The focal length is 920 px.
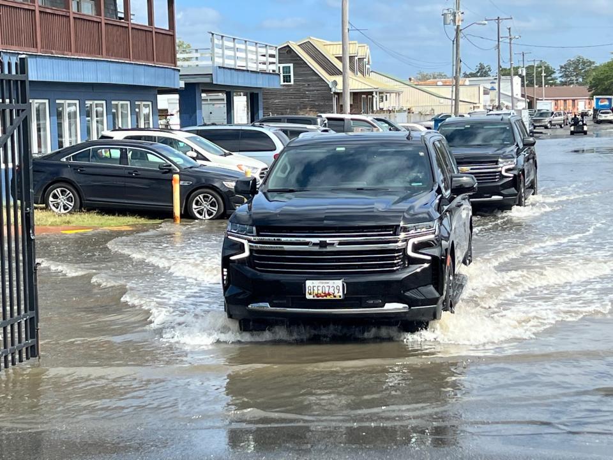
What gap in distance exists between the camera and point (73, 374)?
7.43 meters

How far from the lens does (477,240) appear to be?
14.9 m

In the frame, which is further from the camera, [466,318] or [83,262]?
[83,262]

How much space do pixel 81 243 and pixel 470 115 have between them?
45.9ft

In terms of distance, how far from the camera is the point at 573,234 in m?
15.3

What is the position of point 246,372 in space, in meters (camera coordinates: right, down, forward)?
(-0.48, 1.14, 7.36)

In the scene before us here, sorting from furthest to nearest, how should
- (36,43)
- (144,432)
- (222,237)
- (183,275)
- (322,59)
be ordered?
1. (322,59)
2. (36,43)
3. (222,237)
4. (183,275)
5. (144,432)

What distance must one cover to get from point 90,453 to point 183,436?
0.60 meters

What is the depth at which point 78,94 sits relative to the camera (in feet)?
82.4

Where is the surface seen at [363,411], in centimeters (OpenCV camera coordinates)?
(39, 122, 620)

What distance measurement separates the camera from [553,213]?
18.5 meters

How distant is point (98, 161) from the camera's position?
18594mm

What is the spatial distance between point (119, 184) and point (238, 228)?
1098cm

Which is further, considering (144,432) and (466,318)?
(466,318)

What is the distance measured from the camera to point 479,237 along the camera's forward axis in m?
15.2

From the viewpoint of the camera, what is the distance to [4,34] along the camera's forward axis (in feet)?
70.1

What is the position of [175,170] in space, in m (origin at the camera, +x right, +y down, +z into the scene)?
(-2.60, -1.18, 18.19)

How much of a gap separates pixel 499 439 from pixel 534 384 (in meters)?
1.35

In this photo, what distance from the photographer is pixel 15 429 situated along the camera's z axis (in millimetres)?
6070

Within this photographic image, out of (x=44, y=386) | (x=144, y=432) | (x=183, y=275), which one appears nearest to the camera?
(x=144, y=432)

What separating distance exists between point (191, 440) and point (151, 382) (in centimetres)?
153

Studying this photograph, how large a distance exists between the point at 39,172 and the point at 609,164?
21286mm
